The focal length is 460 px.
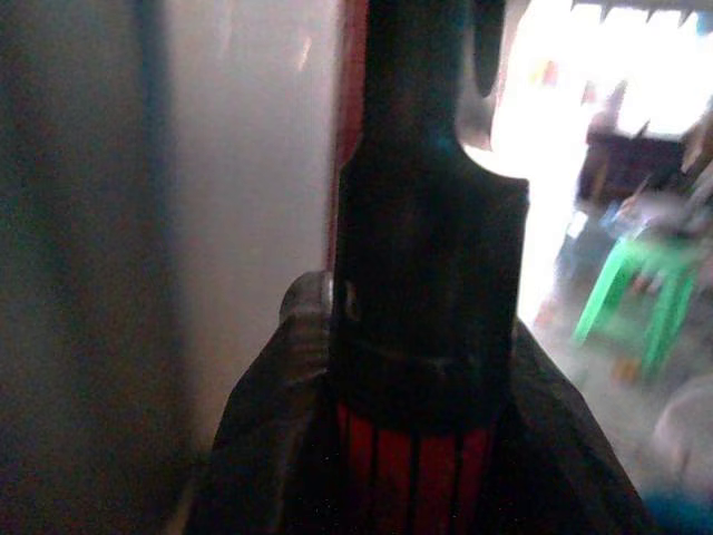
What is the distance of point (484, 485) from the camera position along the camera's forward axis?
0.062 m

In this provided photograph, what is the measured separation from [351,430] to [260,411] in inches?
0.49

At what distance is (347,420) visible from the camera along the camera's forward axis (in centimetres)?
6.1

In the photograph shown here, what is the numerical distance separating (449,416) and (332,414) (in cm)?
1.6

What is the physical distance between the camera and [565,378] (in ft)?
0.219

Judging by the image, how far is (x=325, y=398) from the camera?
6.2cm

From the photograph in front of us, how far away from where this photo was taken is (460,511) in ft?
0.201

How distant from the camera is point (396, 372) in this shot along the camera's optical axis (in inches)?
2.24

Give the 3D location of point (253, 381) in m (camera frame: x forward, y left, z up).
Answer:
(0.066, 0.015, -0.016)

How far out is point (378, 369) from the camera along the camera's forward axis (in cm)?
5.8

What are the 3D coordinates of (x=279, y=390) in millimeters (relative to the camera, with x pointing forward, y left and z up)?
(62, 10, -17)

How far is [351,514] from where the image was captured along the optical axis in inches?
2.50

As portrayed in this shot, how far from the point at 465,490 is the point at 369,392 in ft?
0.062

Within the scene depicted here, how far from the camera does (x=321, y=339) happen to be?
0.233 ft

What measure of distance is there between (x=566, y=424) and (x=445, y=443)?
16mm

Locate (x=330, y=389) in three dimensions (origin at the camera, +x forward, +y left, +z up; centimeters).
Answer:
(6.3, 0.4, -1.7)

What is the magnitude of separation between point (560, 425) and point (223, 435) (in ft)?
0.142

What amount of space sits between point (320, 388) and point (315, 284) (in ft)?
0.091
